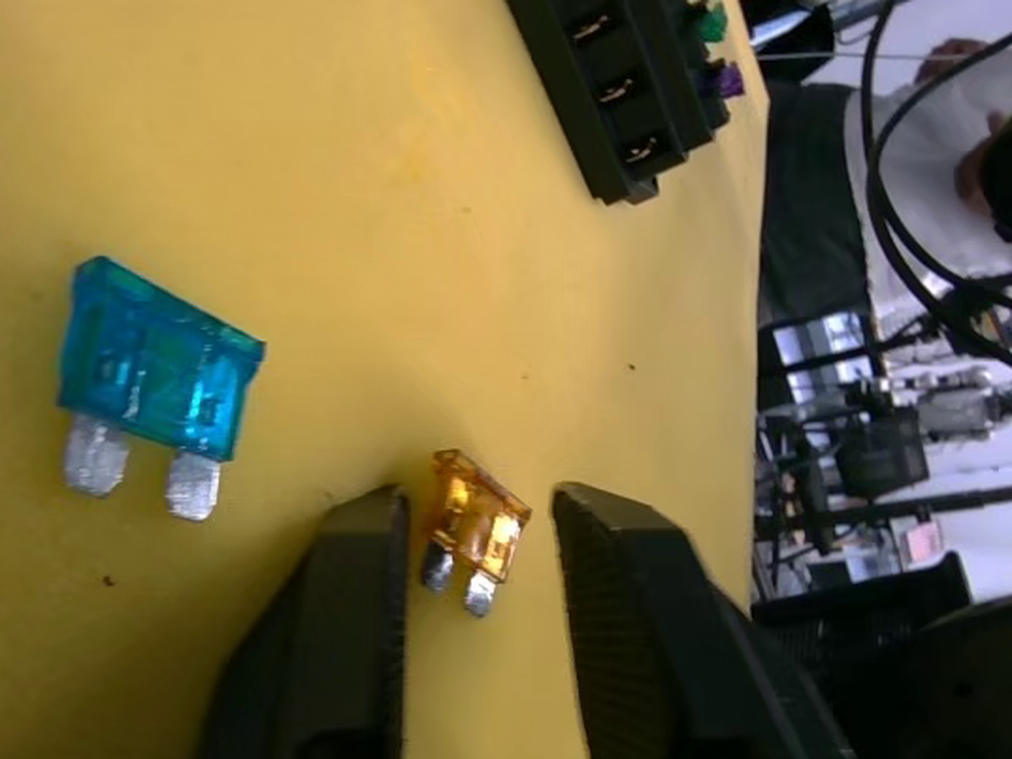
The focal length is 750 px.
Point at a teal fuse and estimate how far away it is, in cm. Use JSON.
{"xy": [153, 368], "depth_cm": 6.8}
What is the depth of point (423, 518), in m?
0.100
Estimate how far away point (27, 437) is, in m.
0.062
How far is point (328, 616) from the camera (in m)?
0.066
